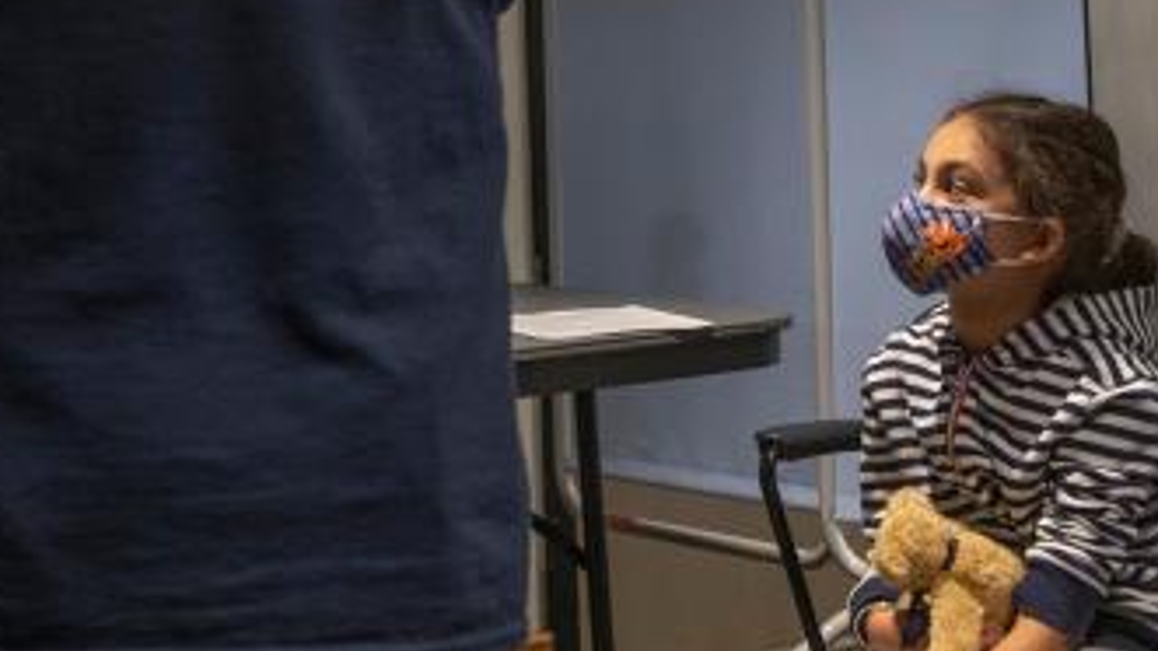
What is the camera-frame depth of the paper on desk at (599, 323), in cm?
236.9
